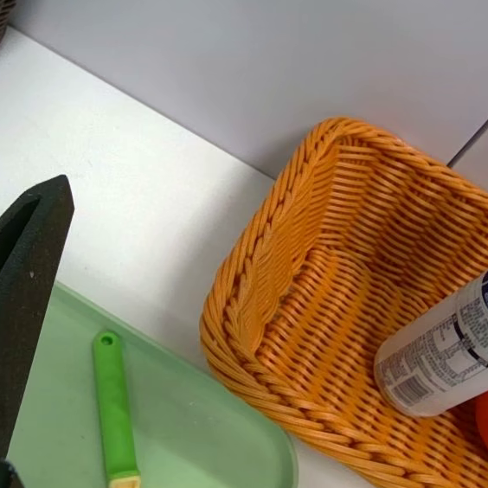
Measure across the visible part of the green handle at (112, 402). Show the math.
Physical size ≈ 7.7 cm
Opposite edges: (104, 330), (122, 476)
Apparent size = √((122 − 104)² + (476 − 330)²) = 147 px
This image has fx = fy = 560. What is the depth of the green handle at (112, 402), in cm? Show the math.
Depth = focal length × physical size / apparent size = 560 × 7.7 / 147 = 29.3 cm
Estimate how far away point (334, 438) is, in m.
0.226
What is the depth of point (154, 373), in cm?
30.8
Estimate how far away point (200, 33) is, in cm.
36.5
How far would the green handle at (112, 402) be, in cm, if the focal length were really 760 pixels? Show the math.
Depth = focal length × physical size / apparent size = 760 × 7.7 / 147 = 39.8 cm
